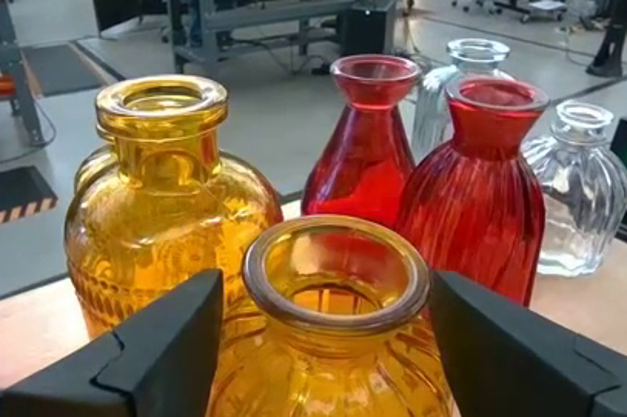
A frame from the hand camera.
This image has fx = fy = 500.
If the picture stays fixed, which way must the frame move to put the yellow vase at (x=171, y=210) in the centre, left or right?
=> Left
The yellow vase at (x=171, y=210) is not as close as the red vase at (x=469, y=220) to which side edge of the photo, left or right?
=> Right
